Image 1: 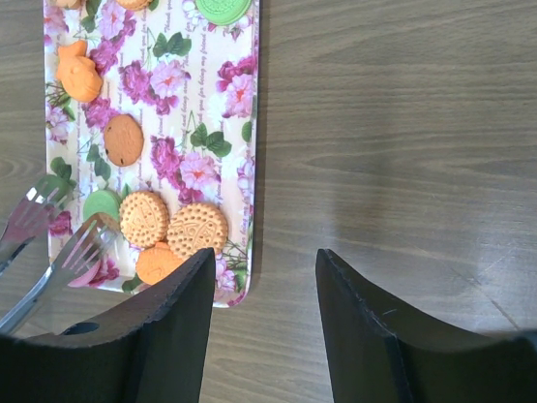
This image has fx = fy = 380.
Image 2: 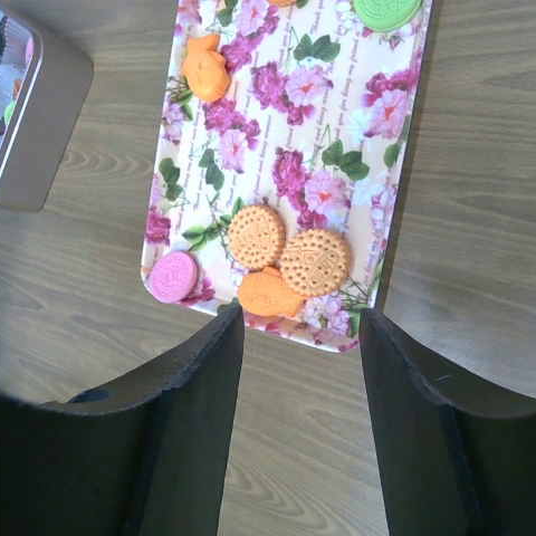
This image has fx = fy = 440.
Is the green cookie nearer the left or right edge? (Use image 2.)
right
